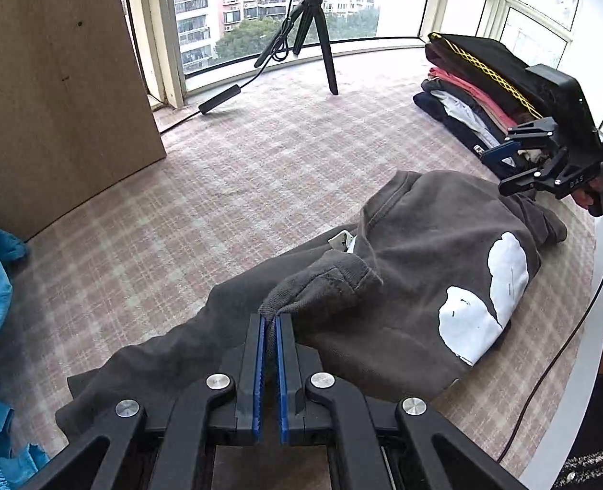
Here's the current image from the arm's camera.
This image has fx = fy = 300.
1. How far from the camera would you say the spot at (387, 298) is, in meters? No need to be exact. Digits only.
0.18
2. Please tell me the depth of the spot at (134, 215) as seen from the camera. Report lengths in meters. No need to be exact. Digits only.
0.29
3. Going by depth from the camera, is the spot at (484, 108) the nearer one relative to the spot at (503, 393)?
nope
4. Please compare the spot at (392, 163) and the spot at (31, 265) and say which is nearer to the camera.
spot at (31, 265)
